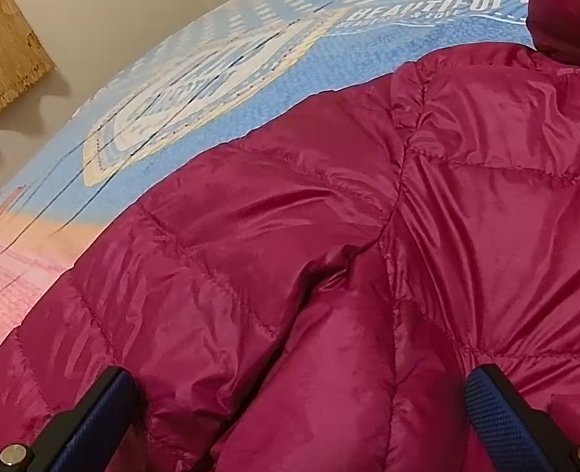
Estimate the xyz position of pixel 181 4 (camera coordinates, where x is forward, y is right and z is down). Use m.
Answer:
(1.702, -0.543, -1.163)

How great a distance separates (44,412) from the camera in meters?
0.13

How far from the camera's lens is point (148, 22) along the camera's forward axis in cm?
157.7

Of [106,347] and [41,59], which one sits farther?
[41,59]

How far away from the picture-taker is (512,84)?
0.466ft

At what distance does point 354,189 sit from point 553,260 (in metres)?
0.07

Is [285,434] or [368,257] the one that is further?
[368,257]

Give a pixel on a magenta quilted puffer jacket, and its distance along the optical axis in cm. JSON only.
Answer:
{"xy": [520, 229], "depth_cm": 10.7}

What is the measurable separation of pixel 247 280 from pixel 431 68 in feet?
0.45

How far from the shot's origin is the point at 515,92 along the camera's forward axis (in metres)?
0.14

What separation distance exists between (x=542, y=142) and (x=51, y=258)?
303 millimetres

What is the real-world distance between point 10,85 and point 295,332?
4.938 ft

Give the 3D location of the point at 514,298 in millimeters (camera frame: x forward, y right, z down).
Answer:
(98, 63, 17)

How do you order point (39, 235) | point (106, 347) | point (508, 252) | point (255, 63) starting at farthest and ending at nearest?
point (255, 63) > point (39, 235) > point (106, 347) > point (508, 252)

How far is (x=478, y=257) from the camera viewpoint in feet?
0.36

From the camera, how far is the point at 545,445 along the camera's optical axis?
0.06 m

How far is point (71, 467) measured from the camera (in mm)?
65

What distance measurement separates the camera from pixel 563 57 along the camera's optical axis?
15.0 centimetres
